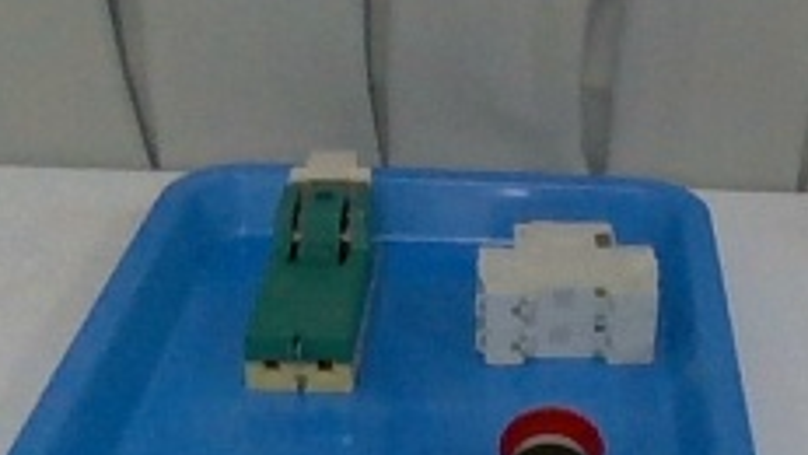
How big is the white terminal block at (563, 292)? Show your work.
True span ≈ 7.3 cm
Edges: (480, 292), (655, 292)
Apparent span = 655 − 480 = 175 px
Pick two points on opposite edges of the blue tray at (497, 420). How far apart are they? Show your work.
True span ≈ 26.0 cm
Edges: (40, 400), (746, 432)
Apparent span = √((746 − 40)² + (432 − 400)²) = 707 px
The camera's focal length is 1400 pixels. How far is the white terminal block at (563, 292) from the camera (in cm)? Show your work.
Depth = focal length × true span ÷ apparent span = 1400 × 7.3 ÷ 175 = 58.4 cm
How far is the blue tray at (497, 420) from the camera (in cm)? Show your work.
Depth = focal length × true span ÷ apparent span = 1400 × 26.0 ÷ 707 = 51.5 cm
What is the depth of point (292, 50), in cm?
68.9
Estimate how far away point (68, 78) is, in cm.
69.9
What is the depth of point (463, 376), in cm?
58.8
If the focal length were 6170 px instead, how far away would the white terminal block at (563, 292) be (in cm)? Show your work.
Depth = focal length × true span ÷ apparent span = 6170 × 7.3 ÷ 175 = 257.4 cm
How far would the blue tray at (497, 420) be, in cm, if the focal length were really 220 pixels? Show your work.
Depth = focal length × true span ÷ apparent span = 220 × 26.0 ÷ 707 = 8.1 cm
